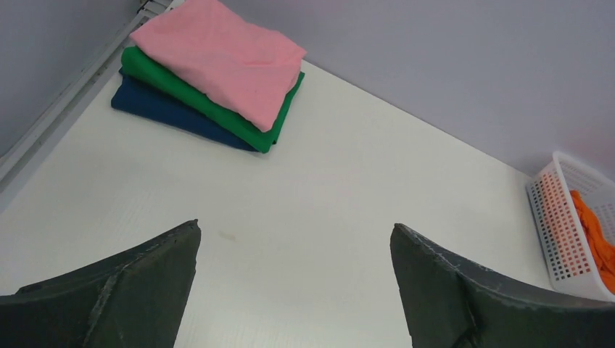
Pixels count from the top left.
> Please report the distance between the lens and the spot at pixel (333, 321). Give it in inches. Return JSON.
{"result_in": 16.7}
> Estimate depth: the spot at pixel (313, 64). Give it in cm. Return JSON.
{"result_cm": 65.9}
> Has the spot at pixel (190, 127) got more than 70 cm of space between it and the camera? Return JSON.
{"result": false}
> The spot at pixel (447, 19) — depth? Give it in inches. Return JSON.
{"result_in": 21.4}
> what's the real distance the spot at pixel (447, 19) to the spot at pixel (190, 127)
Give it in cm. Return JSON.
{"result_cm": 47.3}
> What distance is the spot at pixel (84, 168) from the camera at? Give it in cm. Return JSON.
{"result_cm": 38.0}
